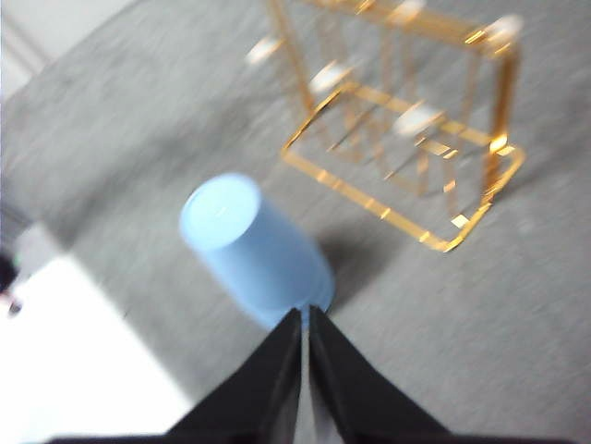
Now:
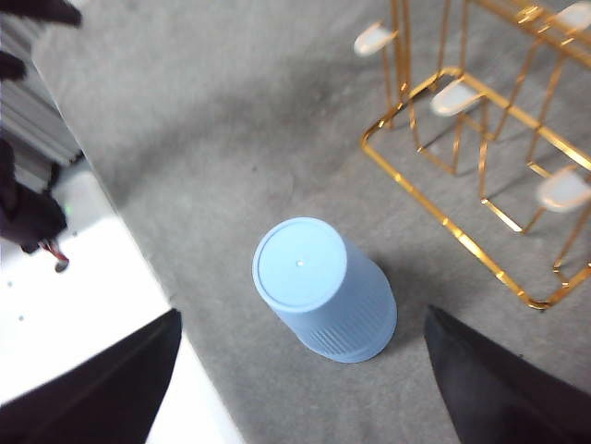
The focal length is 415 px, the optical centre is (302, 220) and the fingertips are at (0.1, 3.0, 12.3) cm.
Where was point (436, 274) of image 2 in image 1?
[359, 242]
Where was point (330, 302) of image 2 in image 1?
[250, 232]
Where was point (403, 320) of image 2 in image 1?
[338, 285]
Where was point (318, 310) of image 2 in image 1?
[241, 241]
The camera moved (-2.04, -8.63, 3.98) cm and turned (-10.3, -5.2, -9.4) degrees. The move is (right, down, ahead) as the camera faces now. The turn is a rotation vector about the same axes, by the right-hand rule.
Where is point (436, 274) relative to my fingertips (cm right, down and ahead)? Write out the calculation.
Same point in image 1: (359, 242)
Lens distortion: small
With the camera's turn undone = (359, 242) rotated by (10.3, 5.2, 9.4) degrees = (400, 180)
Shift in y = 180 - 274 = -94 px
Pixels from centre = 180 - 220 = -40 px
Depth = (focal length * move down - pixels from centre * move ahead) / shift = (415 * (-8.63) - (-40) * 3.98) / (-94) = (-3581.45 - (-159.2)) / (-94) = -3422.25 / (-94) = 36.4 cm
Right of the camera ~ 11.6 cm
Down from the camera ~ 4.7 cm
From the fingertips = (right, down, depth) - fingertips = (11.6, 4.7, 36.4) - (0.1, 3.0, 12.3) = (11.5, 1.7, 24.1) cm
If I closed now, would that point be between the fingertips? no
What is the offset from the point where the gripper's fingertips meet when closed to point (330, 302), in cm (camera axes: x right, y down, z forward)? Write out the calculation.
Same point in image 1: (250, 232)
Lens distortion: small
With the camera's turn undone = (250, 232) rotated by (10.3, 5.2, 9.4) degrees = (292, 152)
Shift in y = 152 - 302 = -150 px
Pixels from centre = 152 - 220 = -68 px
Depth = (focal length * move down - pixels from centre * move ahead) / shift = (415 * (-8.63) - (-68) * 3.98) / (-150) = (-3581.45 - (-270.64)) / (-150) = -3310.81 / (-150) = 22.1 cm
Right of the camera = (x - centre x) * depth / focal length = (330 - 302) * 22.1 / 415 = 1.5 cm
Down from the camera = (y - centre y) * depth / focal length = (302 - 220) * 22.1 / 415 = 4.4 cm
From the fingertips = (right, down, depth) - fingertips = (1.5, 4.4, 22.1) - (0.1, 3.0, 12.3) = (1.4, 1.4, 9.8) cm
If I closed now, would that point be between the fingertips? no
